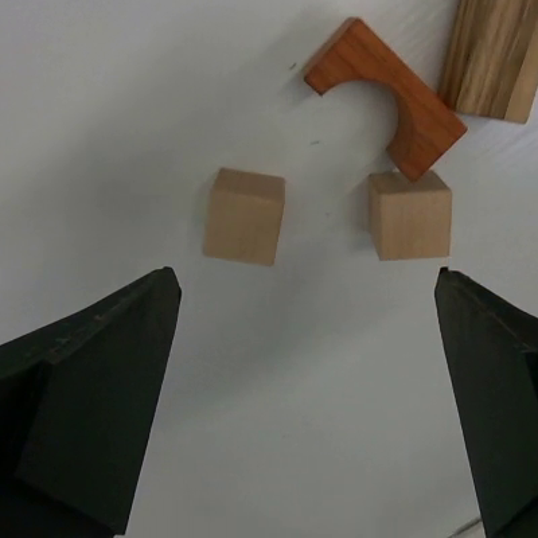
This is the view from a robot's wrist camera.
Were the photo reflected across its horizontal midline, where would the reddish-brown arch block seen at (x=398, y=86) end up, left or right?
Right
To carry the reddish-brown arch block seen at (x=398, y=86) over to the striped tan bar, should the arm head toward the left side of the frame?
No
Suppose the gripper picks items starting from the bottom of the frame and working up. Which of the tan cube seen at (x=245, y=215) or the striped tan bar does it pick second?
The striped tan bar
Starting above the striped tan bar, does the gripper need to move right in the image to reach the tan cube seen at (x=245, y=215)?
No
